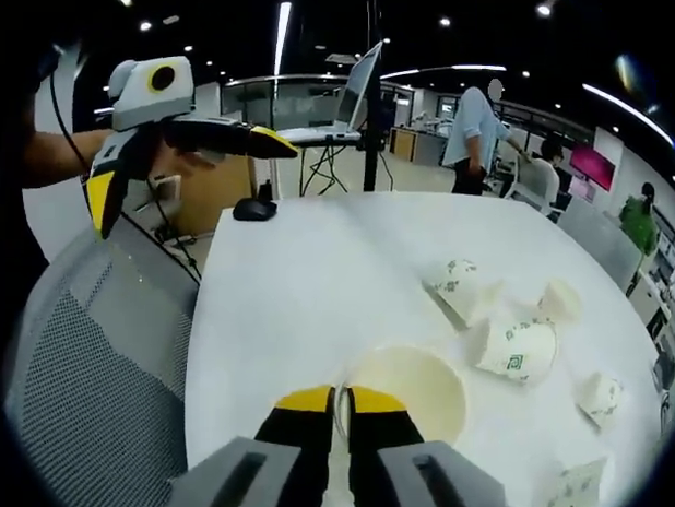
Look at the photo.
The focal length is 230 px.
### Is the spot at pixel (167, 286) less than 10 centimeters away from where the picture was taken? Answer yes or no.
No

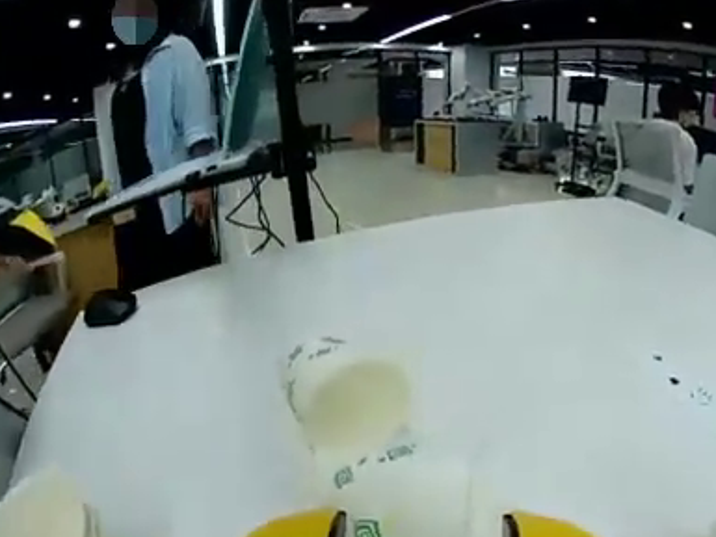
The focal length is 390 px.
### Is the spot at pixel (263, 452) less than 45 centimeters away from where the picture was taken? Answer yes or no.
Yes

